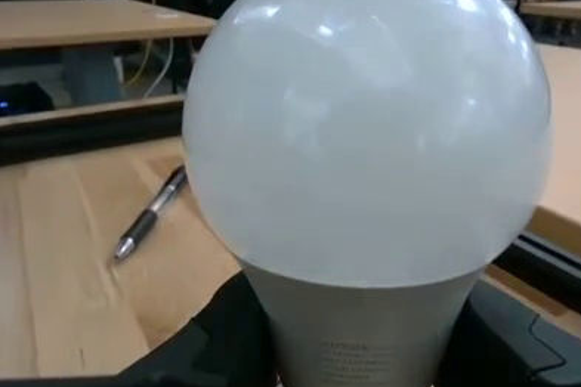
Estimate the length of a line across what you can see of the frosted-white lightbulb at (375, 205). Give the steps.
Actual size: about 4.5 cm
Edge pixels: (200, 205), (534, 205)
Size in the image = 534 - 200 = 334 px
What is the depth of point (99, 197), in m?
0.379
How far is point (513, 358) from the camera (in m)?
0.065
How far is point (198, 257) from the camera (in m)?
0.298
